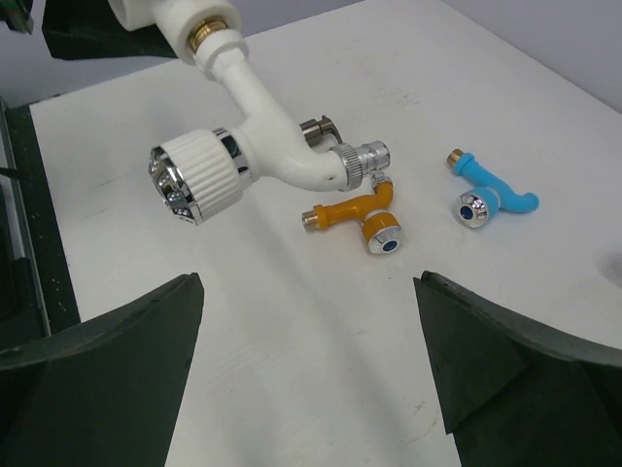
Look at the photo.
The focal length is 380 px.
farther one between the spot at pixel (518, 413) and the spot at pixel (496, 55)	the spot at pixel (496, 55)
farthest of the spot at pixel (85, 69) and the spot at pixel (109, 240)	the spot at pixel (85, 69)
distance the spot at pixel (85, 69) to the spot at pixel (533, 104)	68.2 centimetres
